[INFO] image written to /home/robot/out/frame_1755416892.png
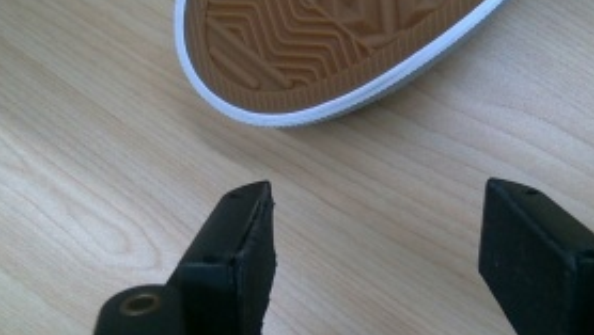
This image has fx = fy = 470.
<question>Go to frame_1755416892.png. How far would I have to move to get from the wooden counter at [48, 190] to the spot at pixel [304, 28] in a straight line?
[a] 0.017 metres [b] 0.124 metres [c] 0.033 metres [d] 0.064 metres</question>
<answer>b</answer>
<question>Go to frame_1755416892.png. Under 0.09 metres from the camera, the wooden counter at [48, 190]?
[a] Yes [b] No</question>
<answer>b</answer>
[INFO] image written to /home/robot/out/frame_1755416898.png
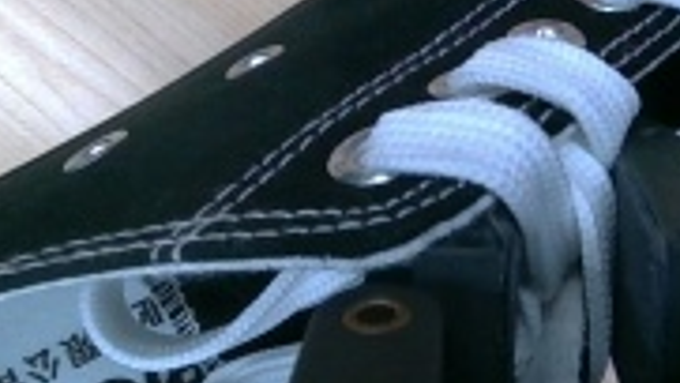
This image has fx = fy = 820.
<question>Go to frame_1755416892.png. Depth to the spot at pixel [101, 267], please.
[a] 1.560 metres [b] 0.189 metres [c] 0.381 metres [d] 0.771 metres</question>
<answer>b</answer>
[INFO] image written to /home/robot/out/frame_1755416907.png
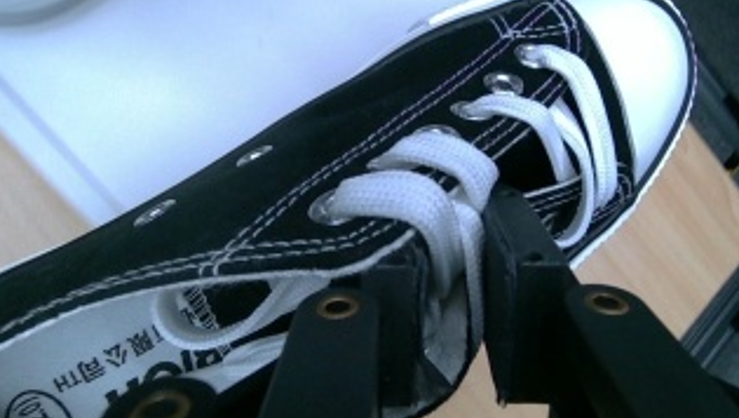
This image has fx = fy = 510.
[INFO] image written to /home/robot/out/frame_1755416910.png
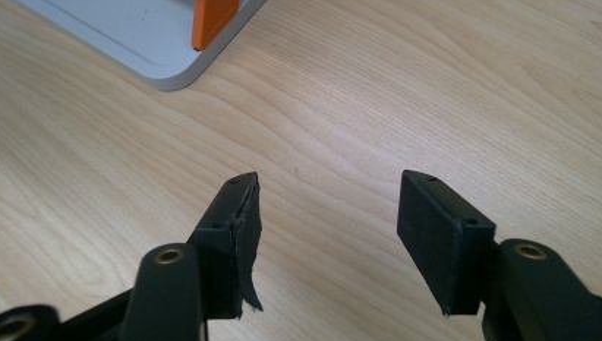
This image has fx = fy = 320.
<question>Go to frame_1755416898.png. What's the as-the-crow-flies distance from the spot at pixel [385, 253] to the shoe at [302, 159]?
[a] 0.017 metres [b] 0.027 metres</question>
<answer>a</answer>
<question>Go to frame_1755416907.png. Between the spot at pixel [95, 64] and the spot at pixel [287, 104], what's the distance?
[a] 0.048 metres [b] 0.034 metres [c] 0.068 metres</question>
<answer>c</answer>
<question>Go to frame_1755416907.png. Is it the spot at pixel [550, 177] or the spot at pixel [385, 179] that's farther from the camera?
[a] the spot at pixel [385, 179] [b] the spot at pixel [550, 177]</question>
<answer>b</answer>
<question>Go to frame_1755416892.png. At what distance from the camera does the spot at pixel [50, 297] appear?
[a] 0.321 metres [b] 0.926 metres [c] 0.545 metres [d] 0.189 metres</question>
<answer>d</answer>
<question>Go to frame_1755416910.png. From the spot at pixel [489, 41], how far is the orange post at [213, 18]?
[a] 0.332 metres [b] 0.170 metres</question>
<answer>b</answer>
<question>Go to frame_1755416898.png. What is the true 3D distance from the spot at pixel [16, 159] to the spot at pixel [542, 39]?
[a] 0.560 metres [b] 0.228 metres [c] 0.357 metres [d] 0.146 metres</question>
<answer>d</answer>
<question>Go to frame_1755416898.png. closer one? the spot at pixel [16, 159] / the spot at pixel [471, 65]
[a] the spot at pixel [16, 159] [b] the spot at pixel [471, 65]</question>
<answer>b</answer>
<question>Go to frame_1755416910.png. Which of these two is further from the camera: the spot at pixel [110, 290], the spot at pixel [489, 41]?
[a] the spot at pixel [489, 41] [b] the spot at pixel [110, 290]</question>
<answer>a</answer>
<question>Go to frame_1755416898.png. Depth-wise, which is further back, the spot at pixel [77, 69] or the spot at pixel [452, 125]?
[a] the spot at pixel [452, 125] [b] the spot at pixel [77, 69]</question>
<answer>b</answer>
